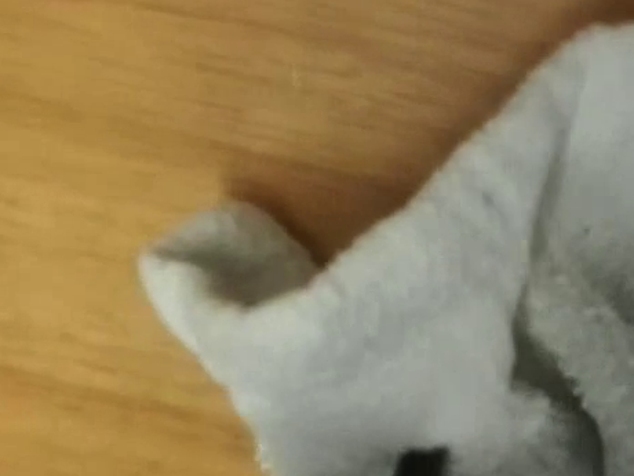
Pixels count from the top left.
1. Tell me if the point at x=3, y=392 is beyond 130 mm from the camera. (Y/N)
Y
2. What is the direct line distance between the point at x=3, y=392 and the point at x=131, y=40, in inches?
Roughly 2.9 in in a straight line.
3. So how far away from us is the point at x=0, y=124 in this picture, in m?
Around 0.183 m.
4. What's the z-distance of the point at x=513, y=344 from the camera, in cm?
I'd estimate 15.5 cm.
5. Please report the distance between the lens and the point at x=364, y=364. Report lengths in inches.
Looks like 5.8 in.
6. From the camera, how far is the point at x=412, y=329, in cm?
Roughly 14.8 cm from the viewpoint.
